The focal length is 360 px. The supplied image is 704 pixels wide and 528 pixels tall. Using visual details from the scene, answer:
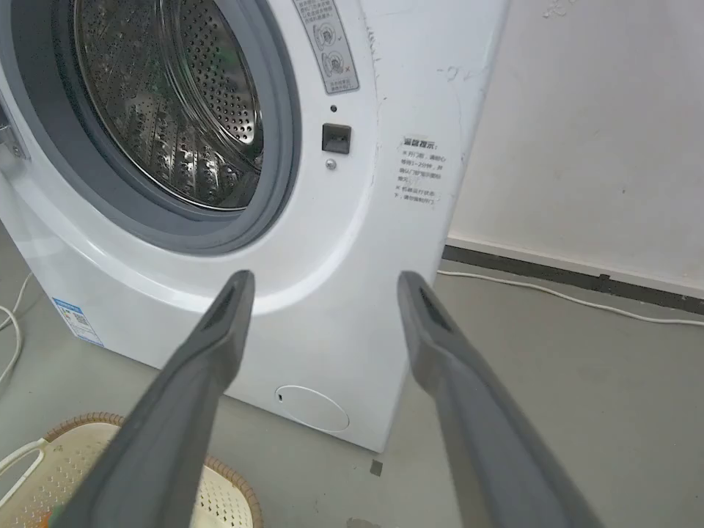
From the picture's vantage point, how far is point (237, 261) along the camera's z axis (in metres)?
0.399

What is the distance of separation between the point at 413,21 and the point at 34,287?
99.8cm

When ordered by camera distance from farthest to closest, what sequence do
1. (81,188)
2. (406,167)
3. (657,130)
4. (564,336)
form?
(564,336), (657,130), (81,188), (406,167)

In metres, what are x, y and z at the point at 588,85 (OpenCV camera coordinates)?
(0.408, -0.310, 0.649)

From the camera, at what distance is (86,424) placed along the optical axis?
410mm

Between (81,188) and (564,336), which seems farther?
(564,336)

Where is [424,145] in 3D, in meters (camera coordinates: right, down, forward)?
(0.048, -0.080, 0.246)

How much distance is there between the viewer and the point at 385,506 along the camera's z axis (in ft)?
1.673

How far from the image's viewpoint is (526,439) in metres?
0.068

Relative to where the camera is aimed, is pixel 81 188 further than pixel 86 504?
Yes

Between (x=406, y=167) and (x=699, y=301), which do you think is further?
(x=699, y=301)

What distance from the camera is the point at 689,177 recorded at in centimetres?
68.6

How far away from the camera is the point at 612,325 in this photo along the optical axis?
792 millimetres

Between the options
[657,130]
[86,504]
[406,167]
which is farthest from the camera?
[657,130]

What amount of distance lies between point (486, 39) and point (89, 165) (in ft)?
1.472

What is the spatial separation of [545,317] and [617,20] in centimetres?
54.3

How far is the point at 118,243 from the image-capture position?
448 millimetres

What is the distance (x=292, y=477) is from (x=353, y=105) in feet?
1.685

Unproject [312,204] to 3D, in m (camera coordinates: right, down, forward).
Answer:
(-0.037, -0.054, 0.324)

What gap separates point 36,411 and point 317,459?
0.495 metres

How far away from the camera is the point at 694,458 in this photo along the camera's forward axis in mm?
590

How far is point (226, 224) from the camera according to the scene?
16.11 inches

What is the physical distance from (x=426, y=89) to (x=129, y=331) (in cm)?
56.3
